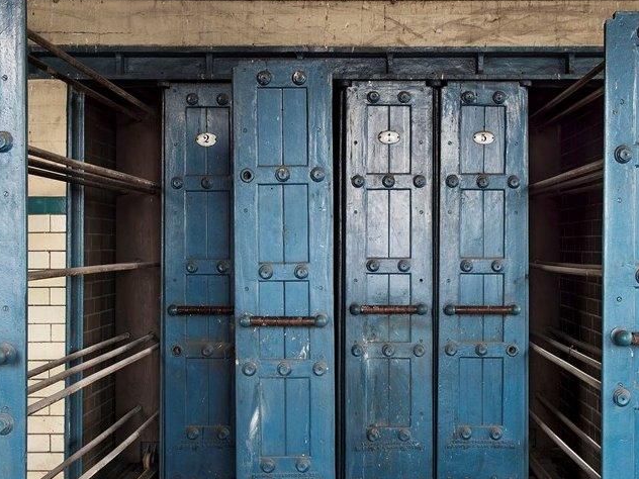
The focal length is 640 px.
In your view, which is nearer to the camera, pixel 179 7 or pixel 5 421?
pixel 5 421

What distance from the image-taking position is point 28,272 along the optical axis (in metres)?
3.06

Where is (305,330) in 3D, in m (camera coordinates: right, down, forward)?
(-0.08, 0.55, 3.85)

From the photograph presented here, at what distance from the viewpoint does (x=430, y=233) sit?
14.5 feet

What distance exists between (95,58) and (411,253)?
8.94ft

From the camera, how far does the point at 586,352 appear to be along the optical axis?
4878 millimetres

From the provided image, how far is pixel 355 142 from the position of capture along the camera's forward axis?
14.5 ft

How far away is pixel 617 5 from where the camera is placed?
479 centimetres

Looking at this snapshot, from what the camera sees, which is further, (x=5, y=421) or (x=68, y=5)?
(x=68, y=5)

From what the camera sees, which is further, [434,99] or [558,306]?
[558,306]

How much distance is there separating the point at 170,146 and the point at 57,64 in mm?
1003

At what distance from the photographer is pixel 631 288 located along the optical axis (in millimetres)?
2945

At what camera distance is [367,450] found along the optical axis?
4.43 meters

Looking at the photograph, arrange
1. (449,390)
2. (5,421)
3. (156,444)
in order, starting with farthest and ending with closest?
(156,444) → (449,390) → (5,421)

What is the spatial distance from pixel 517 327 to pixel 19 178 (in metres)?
3.25

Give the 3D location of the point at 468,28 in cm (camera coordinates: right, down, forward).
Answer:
(114, -160, 485)

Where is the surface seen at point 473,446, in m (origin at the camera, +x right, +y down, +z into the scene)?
(1.08, 1.45, 4.44)

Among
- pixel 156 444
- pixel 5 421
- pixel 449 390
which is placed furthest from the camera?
pixel 156 444

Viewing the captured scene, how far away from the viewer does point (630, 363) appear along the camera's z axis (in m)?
2.94

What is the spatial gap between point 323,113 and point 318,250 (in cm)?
81

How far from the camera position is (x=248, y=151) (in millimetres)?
3816

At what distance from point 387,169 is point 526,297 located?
4.35ft

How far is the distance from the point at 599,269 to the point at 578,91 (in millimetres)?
2117
